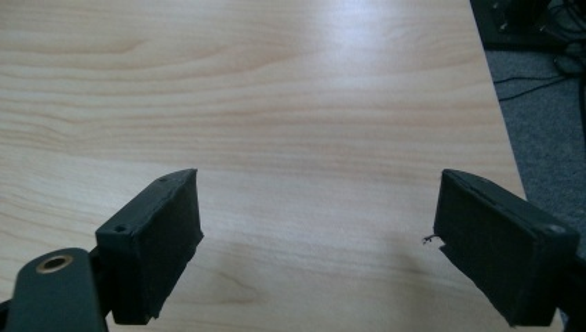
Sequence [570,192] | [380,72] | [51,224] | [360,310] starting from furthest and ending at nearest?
[570,192] > [380,72] > [51,224] > [360,310]

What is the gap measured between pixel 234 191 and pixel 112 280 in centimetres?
7.0

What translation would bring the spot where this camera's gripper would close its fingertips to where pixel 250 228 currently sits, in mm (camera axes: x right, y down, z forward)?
(-25, 19, 7)

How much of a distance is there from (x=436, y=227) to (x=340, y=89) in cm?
8.9

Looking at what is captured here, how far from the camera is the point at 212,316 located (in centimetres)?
10.4

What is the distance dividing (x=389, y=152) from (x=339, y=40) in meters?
0.080

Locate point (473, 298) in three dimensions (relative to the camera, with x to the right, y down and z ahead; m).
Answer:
(0.063, 0.046, 0.104)

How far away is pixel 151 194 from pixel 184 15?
16.5 cm

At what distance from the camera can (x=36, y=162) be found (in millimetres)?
140

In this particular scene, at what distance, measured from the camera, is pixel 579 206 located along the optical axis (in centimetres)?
93.8

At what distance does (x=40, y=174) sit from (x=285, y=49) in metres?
0.138

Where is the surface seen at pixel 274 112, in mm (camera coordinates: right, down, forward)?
(-9, -26, 150)

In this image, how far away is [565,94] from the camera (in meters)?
1.178

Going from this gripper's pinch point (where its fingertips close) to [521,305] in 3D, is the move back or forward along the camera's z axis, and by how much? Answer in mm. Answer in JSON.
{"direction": "back", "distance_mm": 49}

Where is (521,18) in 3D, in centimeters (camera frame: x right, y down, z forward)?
(104.8, -67.2, 136.3)

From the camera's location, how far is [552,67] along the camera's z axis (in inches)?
49.60

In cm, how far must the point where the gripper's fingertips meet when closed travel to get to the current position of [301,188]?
1.7

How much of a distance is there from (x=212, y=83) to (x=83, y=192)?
80 millimetres

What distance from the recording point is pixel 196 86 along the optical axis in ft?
0.530

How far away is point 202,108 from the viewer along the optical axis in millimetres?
153

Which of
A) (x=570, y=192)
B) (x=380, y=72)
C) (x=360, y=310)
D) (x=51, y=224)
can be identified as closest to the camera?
(x=360, y=310)

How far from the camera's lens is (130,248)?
0.059 meters

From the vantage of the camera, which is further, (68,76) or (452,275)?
(68,76)

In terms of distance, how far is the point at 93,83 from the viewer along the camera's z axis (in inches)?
6.54

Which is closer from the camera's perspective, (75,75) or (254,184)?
(254,184)

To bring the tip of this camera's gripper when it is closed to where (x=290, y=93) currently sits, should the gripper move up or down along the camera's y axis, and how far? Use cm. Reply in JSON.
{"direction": "up", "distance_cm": 4.4}
